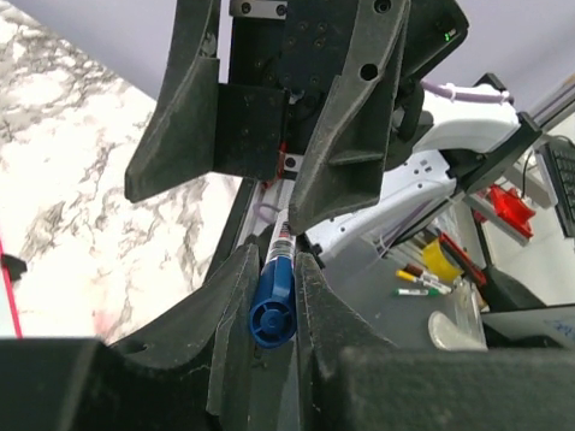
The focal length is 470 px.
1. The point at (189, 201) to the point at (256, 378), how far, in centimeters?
roughly 28.1 cm
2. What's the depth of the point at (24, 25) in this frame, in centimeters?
roughly 73.3 cm
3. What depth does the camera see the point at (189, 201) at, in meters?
roughly 0.725 m
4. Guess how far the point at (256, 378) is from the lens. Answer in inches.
roughly 23.9 in
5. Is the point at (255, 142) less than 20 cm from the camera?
no
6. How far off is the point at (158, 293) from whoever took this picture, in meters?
roughly 0.600 m
